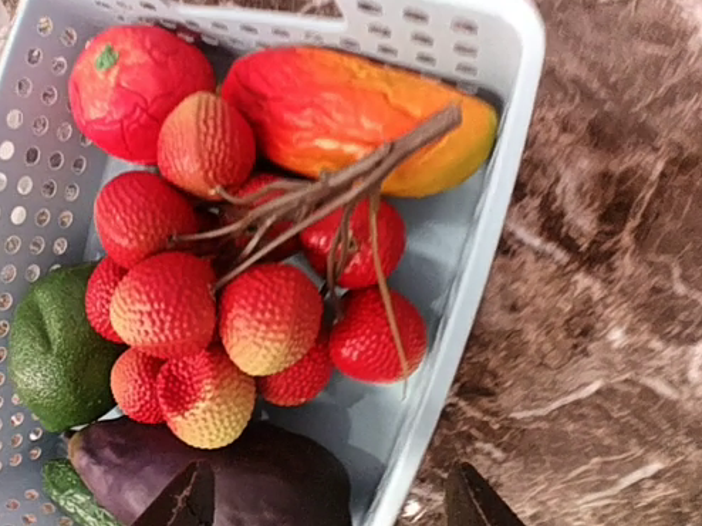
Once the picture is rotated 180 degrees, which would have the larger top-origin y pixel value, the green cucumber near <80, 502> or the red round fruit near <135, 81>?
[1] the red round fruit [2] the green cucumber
[1] the red round fruit
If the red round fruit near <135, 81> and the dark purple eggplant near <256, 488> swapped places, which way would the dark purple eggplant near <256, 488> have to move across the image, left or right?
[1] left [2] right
[1] left
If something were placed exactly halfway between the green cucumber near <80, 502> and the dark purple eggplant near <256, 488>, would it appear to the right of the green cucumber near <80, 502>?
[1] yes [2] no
[1] yes
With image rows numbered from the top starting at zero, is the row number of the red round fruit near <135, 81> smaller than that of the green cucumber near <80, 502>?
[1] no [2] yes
[2] yes
